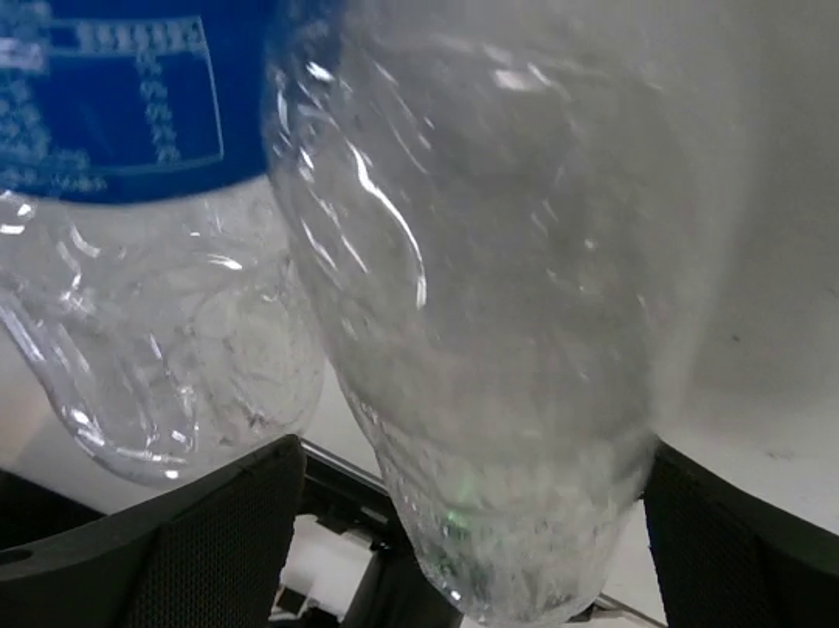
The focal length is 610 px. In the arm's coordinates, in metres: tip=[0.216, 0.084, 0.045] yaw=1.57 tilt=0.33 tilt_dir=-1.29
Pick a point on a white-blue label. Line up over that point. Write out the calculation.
White-blue label: at (132, 100)
Going straight down, the gripper lands at: (516, 337)
Error right in the picture: about -0.034 m
Error up in the picture: about 0.092 m
Picture right, in the arm's axes = (cos(yaw), sin(yaw)) = (cos(1.57), sin(1.57)) = (0.001, 1.000)
Picture up, in the arm's axes = (-sin(yaw), cos(yaw)) = (-1.000, 0.001)
Move = error right * picture right + error up * picture up = -0.034 * (0.001, 1.000) + 0.092 * (-1.000, 0.001) = (-0.092, -0.034) m
Goal = tip + move = (0.216, 0.084) + (-0.092, -0.034) = (0.124, 0.050) m
Length of the move = sqrt((-0.092)^2 + (-0.034)^2) = 0.098 m
Lined up already (within 0.02 m)? 0.098 >= 0.02, so no
